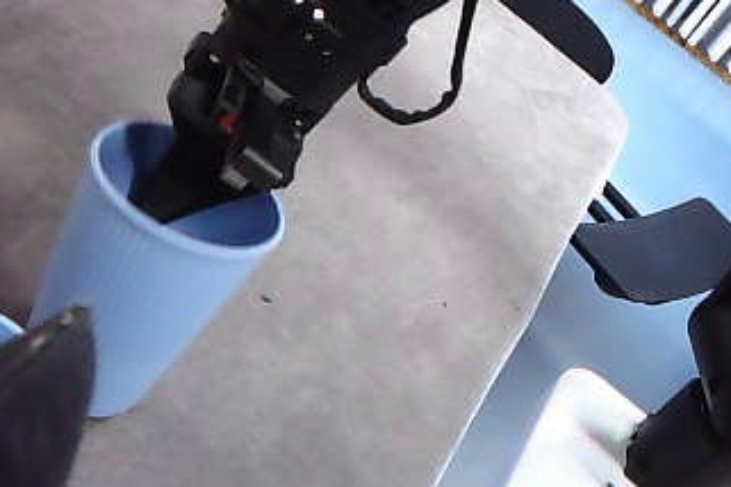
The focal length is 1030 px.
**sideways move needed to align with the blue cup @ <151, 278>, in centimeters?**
left: 10.9

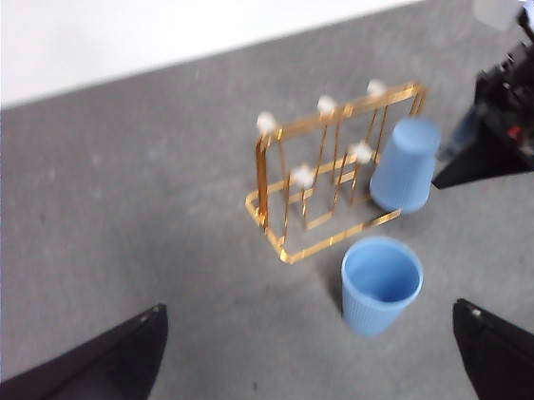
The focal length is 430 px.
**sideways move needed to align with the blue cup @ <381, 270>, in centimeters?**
right: 8.1

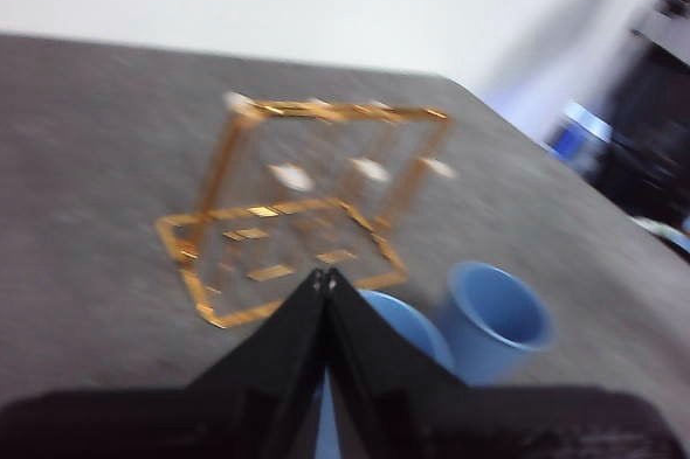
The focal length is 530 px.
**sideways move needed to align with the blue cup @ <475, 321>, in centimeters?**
right: 11.1

